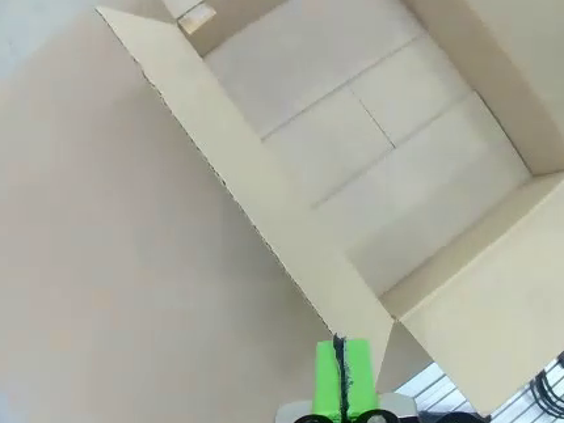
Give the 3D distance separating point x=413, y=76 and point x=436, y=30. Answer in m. approx. 0.066 m
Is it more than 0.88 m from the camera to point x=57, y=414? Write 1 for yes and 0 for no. 0
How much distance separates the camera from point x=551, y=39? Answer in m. approx. 0.391 m
